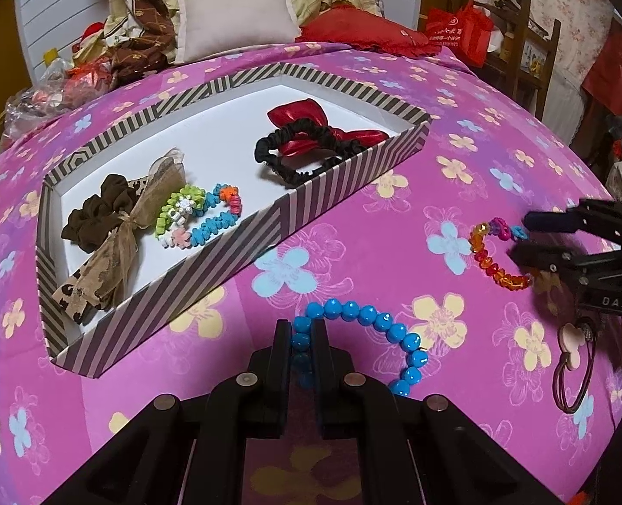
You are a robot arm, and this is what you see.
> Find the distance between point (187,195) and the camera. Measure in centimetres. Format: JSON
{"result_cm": 15.6}
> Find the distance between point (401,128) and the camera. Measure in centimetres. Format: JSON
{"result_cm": 23.7}
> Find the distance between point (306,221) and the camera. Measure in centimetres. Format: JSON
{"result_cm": 16.7}
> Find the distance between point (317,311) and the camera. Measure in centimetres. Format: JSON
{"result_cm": 13.5}
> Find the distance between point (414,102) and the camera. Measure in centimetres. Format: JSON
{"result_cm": 31.7}
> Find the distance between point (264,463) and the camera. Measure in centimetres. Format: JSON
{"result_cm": 9.2}
